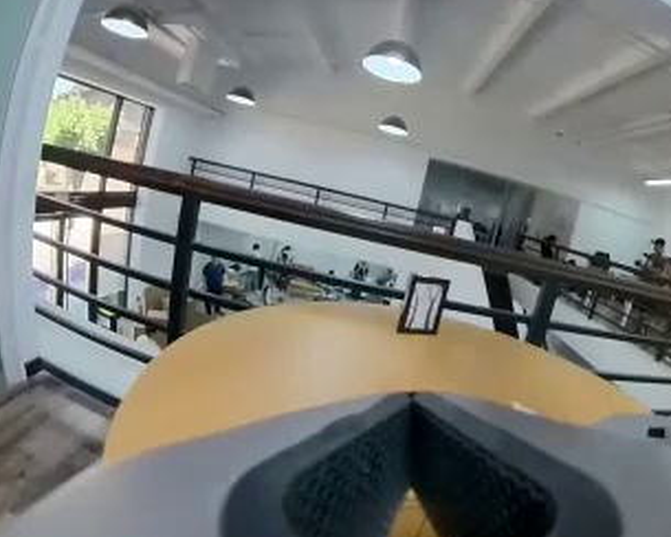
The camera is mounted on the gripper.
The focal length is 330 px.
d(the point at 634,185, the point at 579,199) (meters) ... 1.18
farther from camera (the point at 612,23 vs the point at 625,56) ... point at 625,56
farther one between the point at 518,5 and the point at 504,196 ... point at 504,196
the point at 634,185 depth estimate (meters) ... 4.21
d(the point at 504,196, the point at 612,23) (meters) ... 3.18
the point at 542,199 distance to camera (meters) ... 4.68
